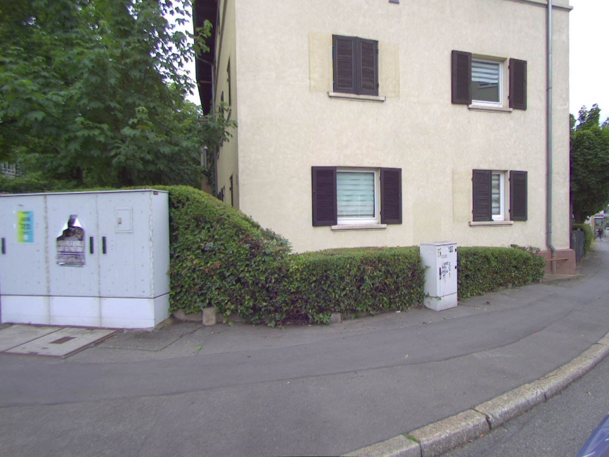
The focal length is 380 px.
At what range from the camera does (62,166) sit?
251 inches

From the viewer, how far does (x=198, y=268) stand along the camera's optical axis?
4.96m

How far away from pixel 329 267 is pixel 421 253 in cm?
187

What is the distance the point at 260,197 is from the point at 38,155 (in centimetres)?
396

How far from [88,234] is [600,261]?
17.4 metres

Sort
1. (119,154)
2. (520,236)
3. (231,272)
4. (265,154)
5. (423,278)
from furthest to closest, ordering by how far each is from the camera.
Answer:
(520,236) → (265,154) → (423,278) → (119,154) → (231,272)

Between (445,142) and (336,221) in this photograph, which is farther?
(445,142)

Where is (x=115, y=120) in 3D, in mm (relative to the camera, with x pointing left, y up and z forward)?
(3437, 1885, 6986)

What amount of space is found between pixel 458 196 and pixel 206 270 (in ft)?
23.3

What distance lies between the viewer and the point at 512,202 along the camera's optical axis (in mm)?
9957

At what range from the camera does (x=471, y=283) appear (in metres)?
7.00

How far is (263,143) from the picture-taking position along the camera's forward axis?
27.0 ft

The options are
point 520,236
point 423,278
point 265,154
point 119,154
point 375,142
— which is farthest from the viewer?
point 520,236

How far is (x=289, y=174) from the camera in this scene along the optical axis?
8373mm

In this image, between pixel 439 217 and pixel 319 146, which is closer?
pixel 319 146

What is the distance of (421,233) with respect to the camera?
9.27 metres

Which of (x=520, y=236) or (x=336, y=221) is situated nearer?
(x=336, y=221)

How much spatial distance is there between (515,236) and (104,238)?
9723 mm

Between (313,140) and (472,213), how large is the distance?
15.1 ft

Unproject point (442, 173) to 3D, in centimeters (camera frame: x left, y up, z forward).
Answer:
(-349, 134, 939)

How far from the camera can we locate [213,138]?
23.0 ft

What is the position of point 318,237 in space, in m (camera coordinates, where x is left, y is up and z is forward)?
(-0.33, -0.20, 8.57)

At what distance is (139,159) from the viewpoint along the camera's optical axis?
615cm
